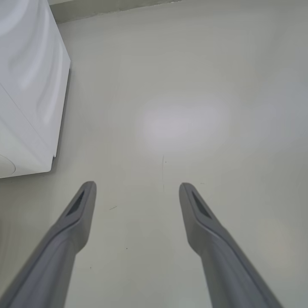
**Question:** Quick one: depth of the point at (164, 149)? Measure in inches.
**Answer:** 17.3 inches

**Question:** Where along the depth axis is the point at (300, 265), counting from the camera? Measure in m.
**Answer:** 0.321 metres

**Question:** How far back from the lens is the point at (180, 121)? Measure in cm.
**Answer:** 47.9 centimetres

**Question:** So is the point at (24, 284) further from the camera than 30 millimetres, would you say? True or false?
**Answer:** True

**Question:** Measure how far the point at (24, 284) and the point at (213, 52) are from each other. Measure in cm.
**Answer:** 67.4 centimetres

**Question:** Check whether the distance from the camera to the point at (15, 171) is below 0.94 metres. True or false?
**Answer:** True

